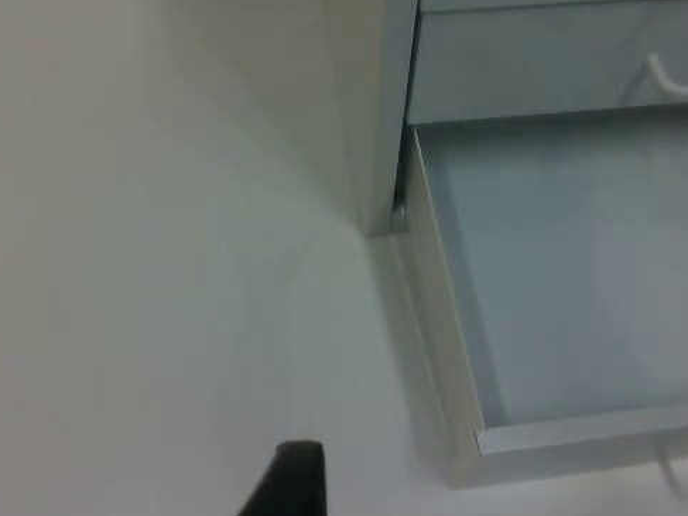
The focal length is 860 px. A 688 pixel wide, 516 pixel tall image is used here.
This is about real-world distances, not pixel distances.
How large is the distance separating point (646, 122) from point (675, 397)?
0.19 m

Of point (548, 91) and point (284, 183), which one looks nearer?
point (548, 91)

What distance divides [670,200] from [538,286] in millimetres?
108

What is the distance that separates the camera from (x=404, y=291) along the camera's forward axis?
518 millimetres

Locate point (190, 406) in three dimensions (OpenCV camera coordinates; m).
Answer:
(-0.083, 0.080, 0.471)

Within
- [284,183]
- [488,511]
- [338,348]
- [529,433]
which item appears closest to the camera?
[529,433]

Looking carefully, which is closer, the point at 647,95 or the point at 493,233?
the point at 647,95

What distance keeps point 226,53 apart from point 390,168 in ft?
0.68

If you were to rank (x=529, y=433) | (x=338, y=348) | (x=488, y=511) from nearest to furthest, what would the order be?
(x=529, y=433)
(x=488, y=511)
(x=338, y=348)

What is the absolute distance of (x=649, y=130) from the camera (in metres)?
0.57

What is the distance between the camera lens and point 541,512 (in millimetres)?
444

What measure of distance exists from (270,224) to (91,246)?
10.9cm

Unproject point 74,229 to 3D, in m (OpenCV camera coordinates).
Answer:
(-0.166, -0.017, 0.537)

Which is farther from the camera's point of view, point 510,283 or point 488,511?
point 510,283

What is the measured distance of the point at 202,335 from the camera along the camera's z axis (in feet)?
1.63

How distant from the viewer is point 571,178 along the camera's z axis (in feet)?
1.79

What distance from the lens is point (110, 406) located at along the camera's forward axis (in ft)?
1.54

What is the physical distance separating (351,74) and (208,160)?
0.374 ft

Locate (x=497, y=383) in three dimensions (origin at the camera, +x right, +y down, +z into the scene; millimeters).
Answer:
(86, 70, 482)

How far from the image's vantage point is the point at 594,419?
0.40 metres

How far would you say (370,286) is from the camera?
52.0 centimetres

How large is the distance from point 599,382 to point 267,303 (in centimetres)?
19.4

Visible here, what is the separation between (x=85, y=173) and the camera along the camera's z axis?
56.2 cm
